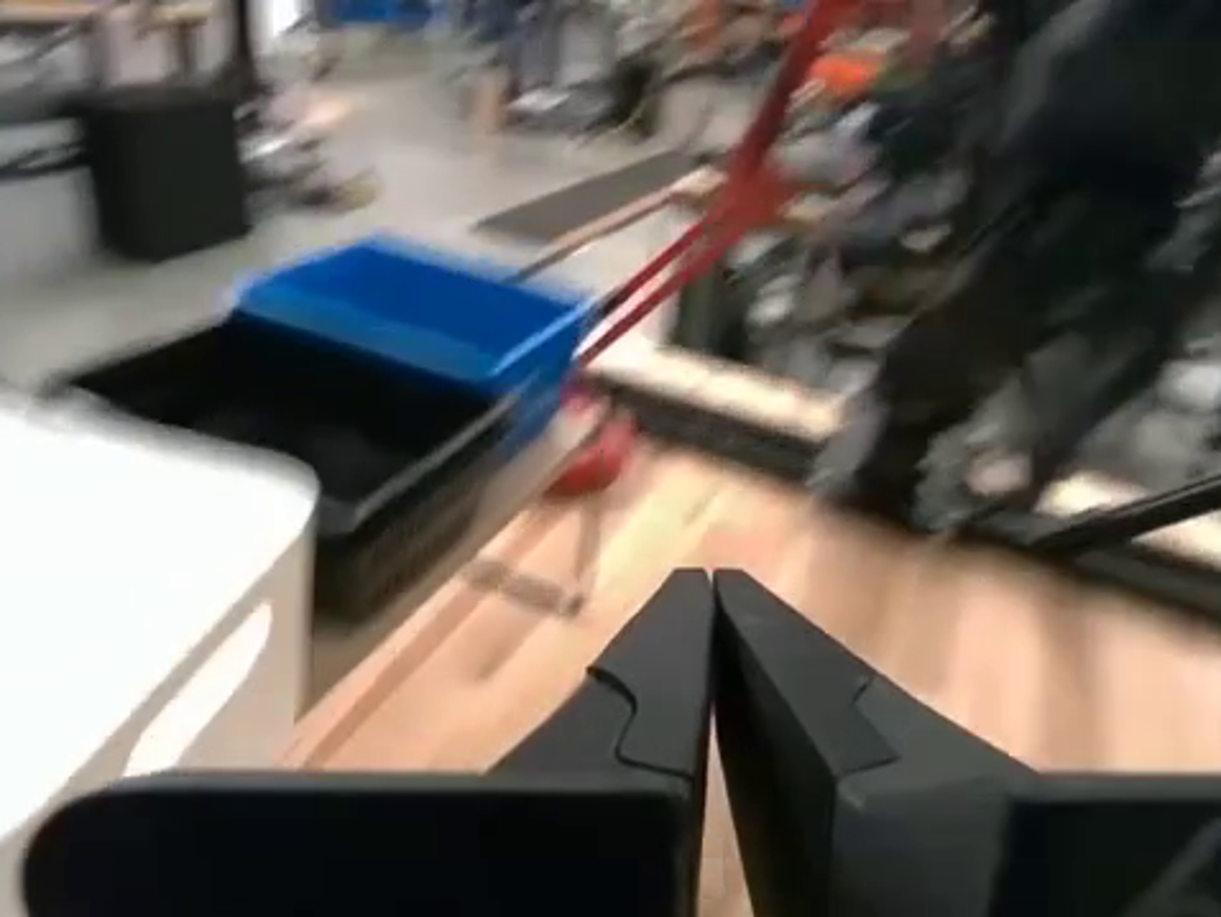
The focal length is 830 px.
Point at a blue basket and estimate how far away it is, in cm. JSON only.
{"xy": [427, 307], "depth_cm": 47.7}
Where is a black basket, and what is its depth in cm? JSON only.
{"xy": [394, 432], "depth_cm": 38.2}
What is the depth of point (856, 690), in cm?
7.1
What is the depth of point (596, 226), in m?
3.90
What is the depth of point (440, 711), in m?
0.48
